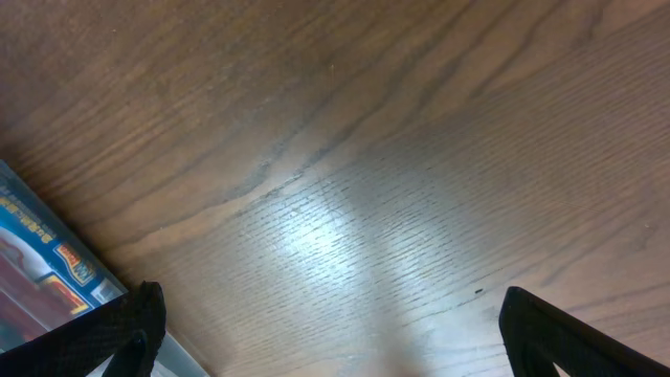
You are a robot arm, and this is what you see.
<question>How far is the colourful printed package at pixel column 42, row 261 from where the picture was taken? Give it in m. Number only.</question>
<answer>0.236</answer>
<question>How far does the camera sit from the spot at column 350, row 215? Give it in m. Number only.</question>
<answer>0.254</answer>
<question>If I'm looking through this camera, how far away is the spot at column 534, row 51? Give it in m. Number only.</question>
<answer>0.205</answer>
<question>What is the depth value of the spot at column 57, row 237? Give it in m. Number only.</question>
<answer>0.241</answer>
